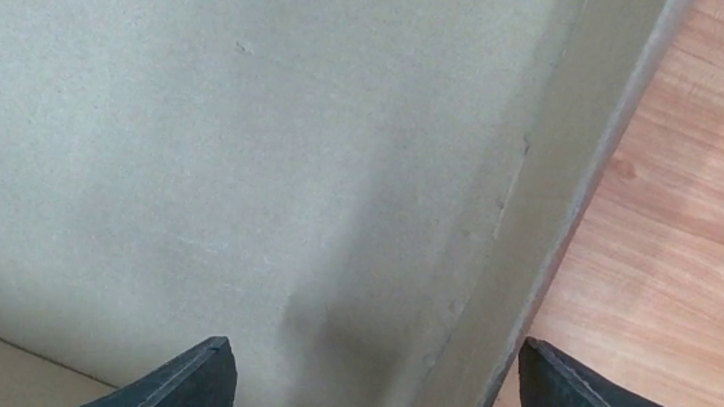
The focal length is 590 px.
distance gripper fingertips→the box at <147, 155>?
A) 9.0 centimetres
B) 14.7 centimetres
A
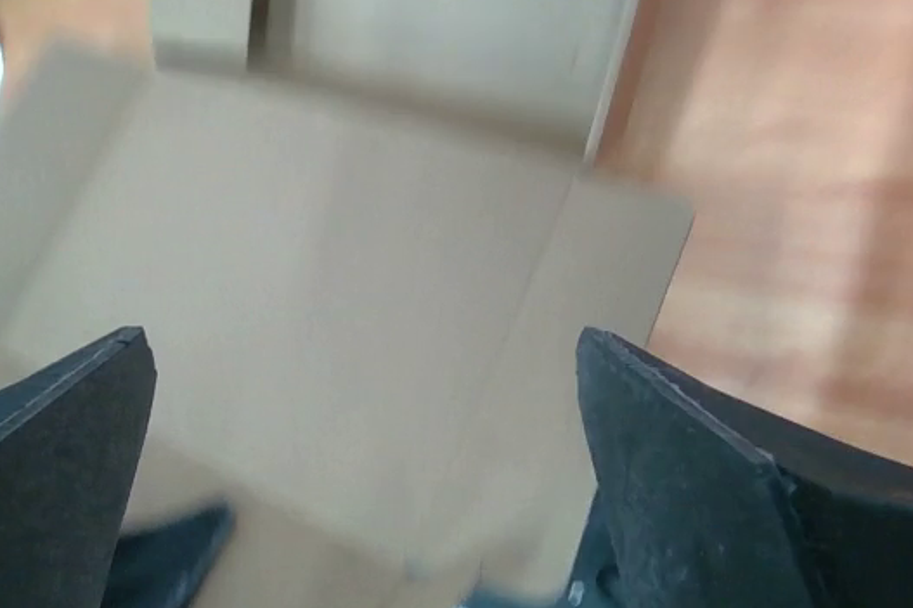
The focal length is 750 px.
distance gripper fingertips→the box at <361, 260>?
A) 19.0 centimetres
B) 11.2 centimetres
A
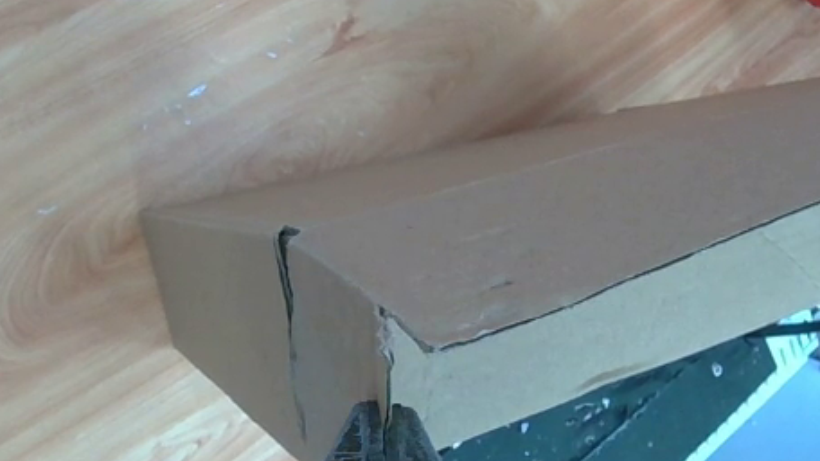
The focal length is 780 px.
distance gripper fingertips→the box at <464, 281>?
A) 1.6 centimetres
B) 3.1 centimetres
B
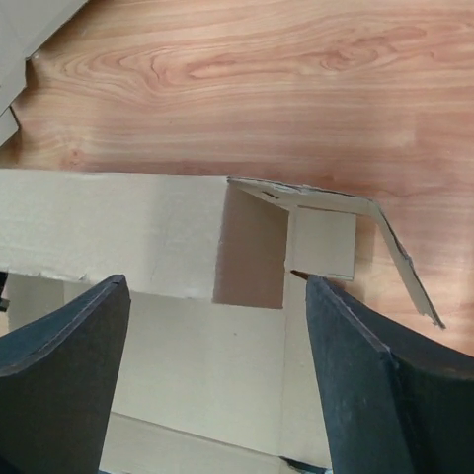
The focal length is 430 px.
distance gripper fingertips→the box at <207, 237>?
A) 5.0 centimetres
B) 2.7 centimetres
A
